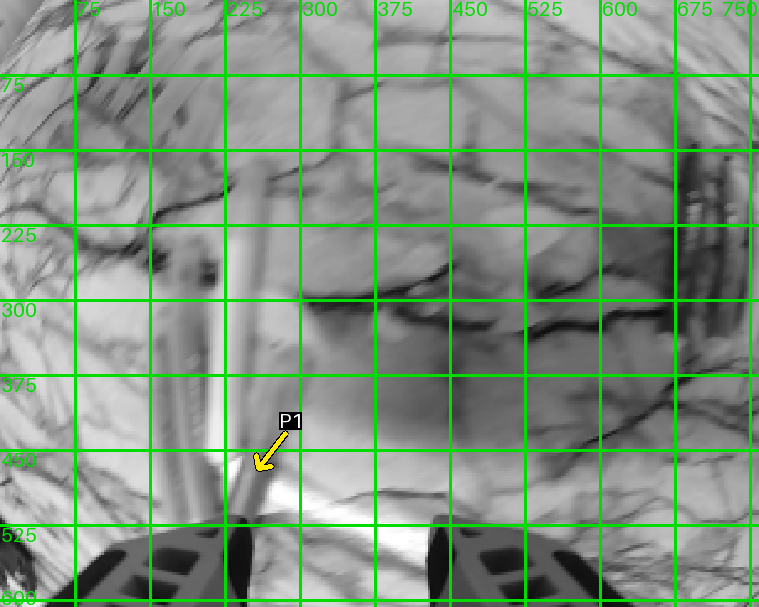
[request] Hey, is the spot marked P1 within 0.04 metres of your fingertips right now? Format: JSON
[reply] {"result": false}
